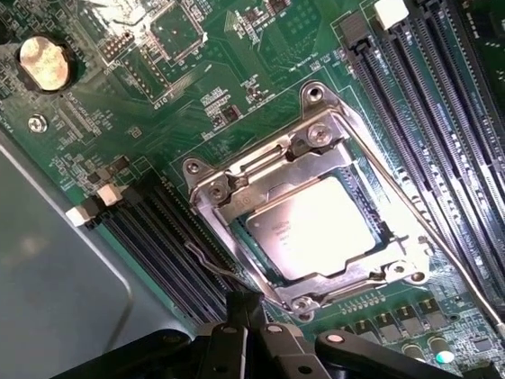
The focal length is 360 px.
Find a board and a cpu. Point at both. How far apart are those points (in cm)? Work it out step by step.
Board: at (227, 74), depth ≈ 13.0 cm
Cpu: at (314, 224), depth ≈ 14.4 cm
Gap in the image plane ≈ 6.7 cm
Depth gap = 14.4 − 13.0 = 1.4 cm
Straight-line distance = √(gap in the image plane² + depth gap²) = √(6.7² + 1.4²) = 6.8 cm
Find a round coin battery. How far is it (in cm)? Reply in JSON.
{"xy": [46, 62], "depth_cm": 13.4}
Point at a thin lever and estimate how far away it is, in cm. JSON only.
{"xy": [433, 236], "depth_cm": 14.3}
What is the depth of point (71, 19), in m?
0.130
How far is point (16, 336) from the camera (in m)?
0.125
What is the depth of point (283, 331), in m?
0.109
